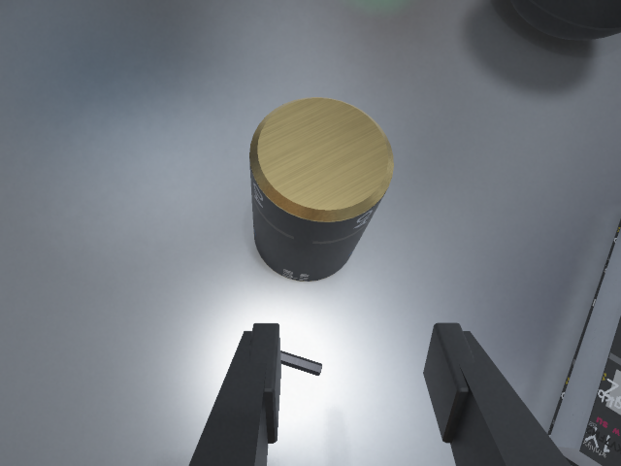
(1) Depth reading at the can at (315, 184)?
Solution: Approx. 20.6 centimeters
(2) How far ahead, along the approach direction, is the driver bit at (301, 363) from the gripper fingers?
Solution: Approx. 11.0 centimeters
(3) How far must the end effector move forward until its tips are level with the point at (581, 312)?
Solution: Approx. 15.6 centimeters
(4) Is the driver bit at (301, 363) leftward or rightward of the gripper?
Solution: Left
